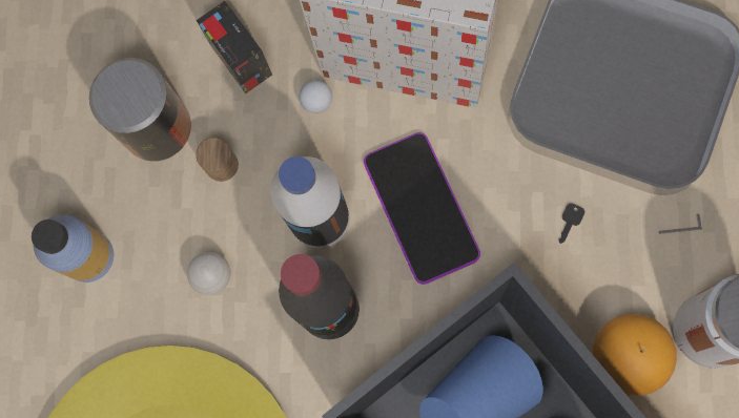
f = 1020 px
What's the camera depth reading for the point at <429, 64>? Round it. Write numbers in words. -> ninety-five centimetres
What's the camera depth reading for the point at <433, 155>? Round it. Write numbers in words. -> one hundred two centimetres
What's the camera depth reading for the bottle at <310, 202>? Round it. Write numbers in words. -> eighty-seven centimetres
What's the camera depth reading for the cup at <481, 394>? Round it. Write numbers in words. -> eighty-seven centimetres
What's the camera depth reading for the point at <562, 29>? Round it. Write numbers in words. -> one hundred five centimetres
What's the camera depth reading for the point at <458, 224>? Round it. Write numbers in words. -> one hundred one centimetres
